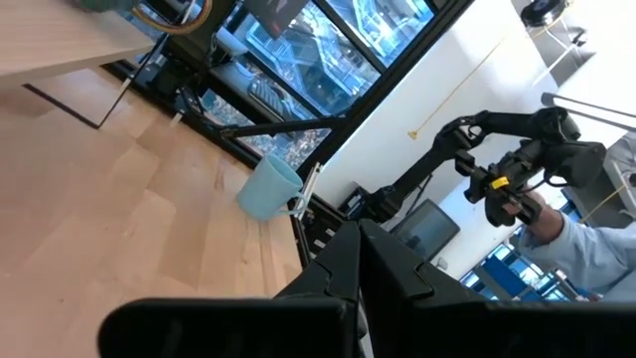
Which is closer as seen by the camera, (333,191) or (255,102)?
(255,102)

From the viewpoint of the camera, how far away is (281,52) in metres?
2.801

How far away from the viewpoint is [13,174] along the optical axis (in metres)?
0.297

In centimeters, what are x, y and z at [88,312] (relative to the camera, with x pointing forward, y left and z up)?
(25.0, 18.2, -10.2)

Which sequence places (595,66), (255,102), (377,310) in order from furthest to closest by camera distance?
(595,66) → (255,102) → (377,310)

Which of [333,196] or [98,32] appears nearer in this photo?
[98,32]

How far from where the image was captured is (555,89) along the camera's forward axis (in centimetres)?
275.4

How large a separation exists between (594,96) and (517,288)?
169.8 centimetres

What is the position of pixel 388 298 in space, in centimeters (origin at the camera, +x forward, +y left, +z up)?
(6.6, -1.4, -2.4)

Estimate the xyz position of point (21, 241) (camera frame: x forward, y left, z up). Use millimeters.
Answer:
(256, 241, -47)

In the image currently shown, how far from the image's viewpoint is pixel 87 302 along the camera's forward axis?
255 mm

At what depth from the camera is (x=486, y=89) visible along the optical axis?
276.8cm

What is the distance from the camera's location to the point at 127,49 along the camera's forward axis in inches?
12.53

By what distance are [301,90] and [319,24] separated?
0.582 m

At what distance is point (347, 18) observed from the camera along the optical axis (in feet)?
9.444

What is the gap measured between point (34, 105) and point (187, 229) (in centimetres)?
23.7

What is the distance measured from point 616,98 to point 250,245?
292.8 cm

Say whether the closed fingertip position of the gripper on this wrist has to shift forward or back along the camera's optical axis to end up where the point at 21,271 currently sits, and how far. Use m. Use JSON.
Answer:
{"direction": "forward", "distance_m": 0.129}

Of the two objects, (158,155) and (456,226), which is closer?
(158,155)

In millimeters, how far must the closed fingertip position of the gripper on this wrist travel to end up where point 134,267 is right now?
290

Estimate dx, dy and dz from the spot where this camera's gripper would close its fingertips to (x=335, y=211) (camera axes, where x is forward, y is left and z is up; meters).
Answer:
(0.798, -0.030, -0.062)

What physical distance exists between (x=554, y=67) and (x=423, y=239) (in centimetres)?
186.3

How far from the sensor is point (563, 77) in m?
2.763

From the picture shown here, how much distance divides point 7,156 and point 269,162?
370mm

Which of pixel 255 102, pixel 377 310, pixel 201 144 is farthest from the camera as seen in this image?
pixel 255 102

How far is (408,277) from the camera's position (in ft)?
0.223

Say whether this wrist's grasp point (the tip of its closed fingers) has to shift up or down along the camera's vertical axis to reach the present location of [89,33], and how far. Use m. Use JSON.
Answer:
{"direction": "up", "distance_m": 0.152}
